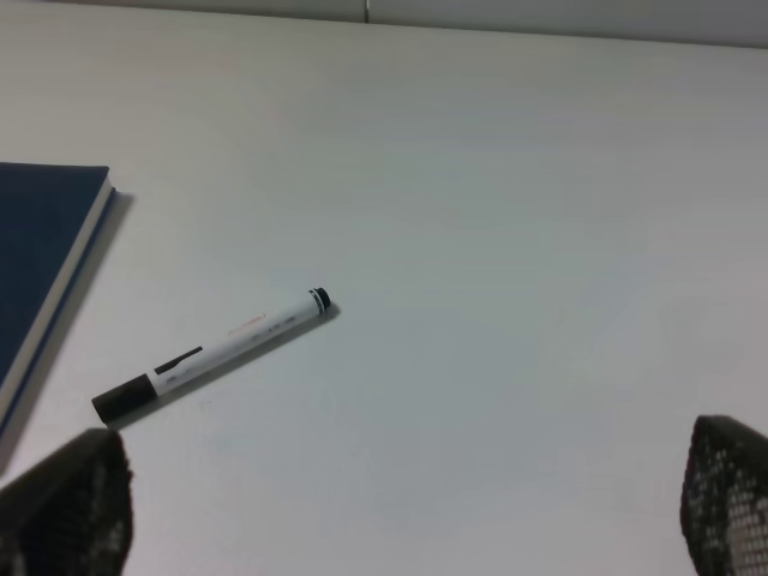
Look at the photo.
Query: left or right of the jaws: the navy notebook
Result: left
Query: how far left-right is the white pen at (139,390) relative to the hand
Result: left by 0.136 m
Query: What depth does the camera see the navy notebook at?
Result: about 0.475 m
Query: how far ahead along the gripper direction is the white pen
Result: about 0.249 m
